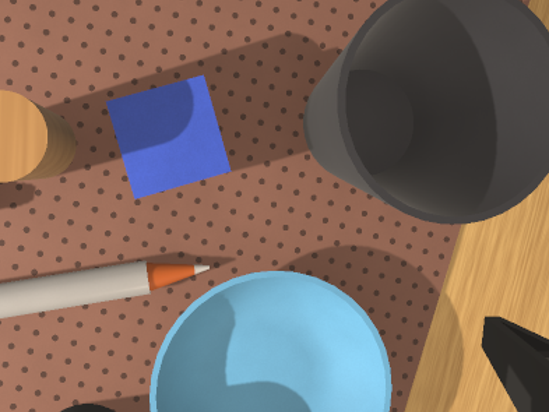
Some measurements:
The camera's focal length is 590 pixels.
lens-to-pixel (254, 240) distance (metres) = 0.309
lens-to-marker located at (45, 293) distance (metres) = 0.274
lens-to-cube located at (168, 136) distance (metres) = 0.254
